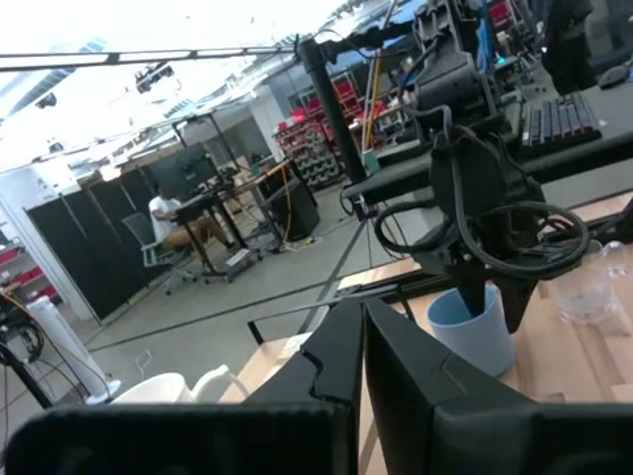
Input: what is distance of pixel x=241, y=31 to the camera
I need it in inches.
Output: 192.4 in
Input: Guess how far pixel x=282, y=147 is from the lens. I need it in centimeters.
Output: 537.0 cm
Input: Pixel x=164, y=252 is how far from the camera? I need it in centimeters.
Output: 514.0 cm
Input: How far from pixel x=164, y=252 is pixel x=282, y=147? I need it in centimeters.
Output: 193.7 cm
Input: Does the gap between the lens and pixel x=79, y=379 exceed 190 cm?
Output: yes
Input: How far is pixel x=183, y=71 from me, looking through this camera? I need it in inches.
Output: 200.6 in
